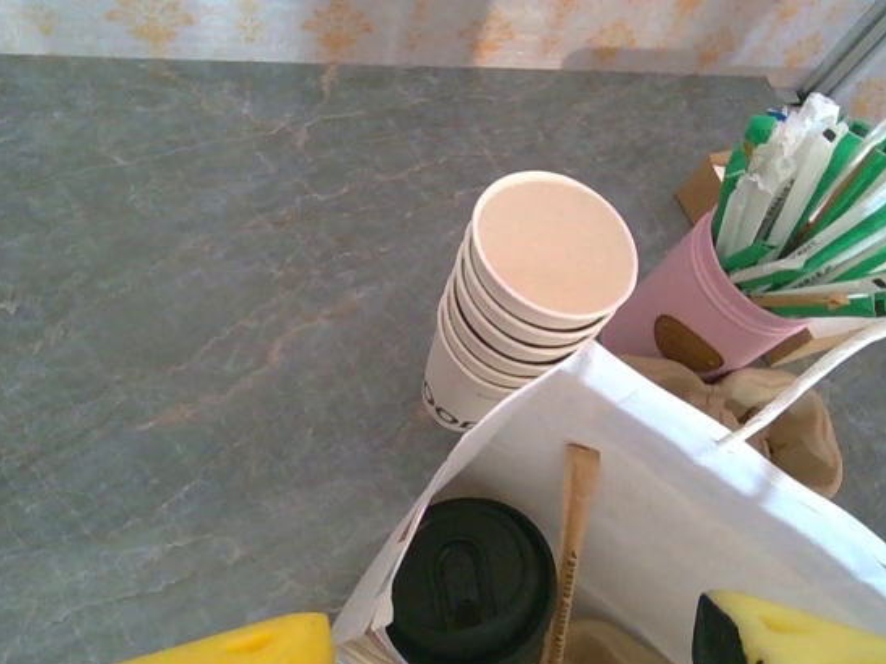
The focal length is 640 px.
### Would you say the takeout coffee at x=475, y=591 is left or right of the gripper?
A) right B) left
B)

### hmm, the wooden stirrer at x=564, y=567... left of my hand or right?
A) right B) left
A)

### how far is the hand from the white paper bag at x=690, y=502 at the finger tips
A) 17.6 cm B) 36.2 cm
A)

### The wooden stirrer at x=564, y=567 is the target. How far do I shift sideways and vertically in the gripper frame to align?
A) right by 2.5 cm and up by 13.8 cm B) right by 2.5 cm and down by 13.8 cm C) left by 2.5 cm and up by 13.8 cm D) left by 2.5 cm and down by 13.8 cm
B)

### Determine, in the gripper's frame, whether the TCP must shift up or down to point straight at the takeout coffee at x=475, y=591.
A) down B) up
A)

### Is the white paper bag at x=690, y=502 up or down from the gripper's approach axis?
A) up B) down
B)

